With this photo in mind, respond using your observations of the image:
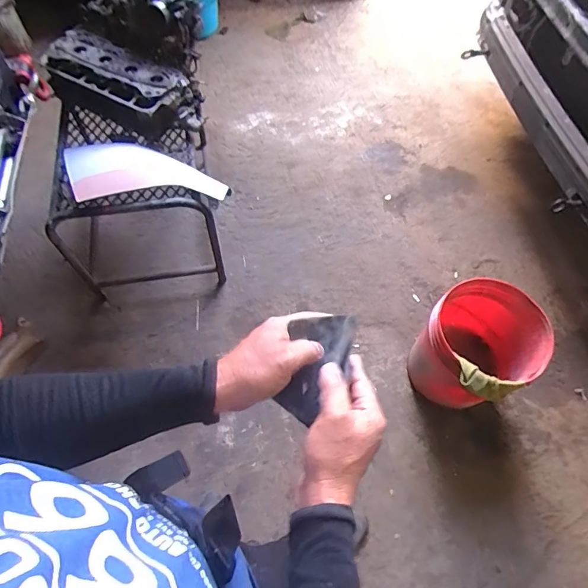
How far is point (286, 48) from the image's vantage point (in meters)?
2.375

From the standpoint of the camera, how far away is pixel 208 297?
61.98 inches

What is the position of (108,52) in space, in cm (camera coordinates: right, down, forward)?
(-54.6, -71.0, 126.1)

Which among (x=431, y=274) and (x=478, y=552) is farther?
(x=431, y=274)

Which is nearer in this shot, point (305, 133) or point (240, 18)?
point (305, 133)

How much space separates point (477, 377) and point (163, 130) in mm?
1118

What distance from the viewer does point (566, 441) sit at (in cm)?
139.5

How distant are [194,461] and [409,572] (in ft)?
2.292

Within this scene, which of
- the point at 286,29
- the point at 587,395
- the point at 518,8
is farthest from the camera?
the point at 286,29

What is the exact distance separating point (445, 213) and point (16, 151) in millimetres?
1544

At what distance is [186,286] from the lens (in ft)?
5.231

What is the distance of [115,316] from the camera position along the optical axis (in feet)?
5.199

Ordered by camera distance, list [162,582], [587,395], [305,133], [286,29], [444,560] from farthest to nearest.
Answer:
[286,29]
[305,133]
[587,395]
[444,560]
[162,582]

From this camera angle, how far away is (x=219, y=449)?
1.350 meters

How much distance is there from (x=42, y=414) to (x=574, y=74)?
67.89 inches

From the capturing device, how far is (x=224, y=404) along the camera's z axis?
400 millimetres

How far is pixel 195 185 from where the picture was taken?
1.191 meters

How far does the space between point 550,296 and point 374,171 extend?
891 millimetres

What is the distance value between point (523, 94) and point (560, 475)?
4.292 feet

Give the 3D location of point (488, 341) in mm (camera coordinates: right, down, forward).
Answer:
(618, 151, 1362)

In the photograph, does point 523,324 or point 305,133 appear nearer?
point 523,324

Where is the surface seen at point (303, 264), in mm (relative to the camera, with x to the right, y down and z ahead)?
(36, -117, 1685)

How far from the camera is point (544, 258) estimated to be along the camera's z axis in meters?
1.722
